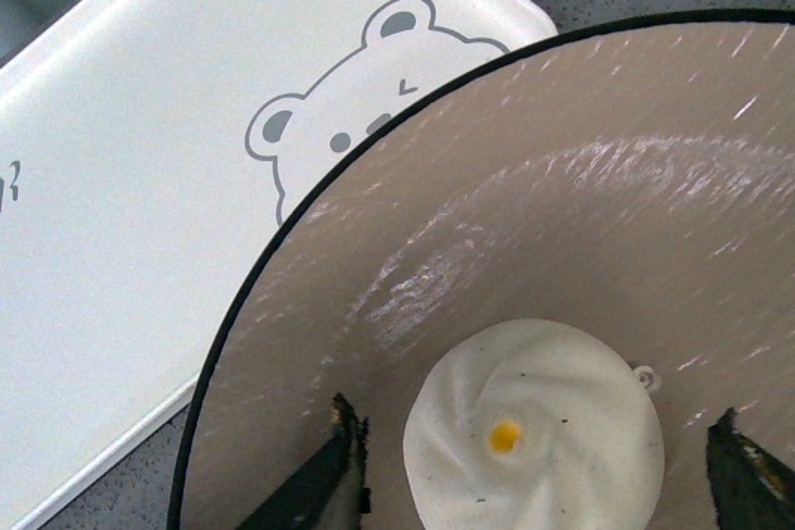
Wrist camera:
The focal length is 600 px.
Left or right: where is the plate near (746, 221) relative to the jaws?
1) right
2) left
Answer:
1) right
How long is a straight line from the fingertips to the bun?
Answer:
19 millimeters
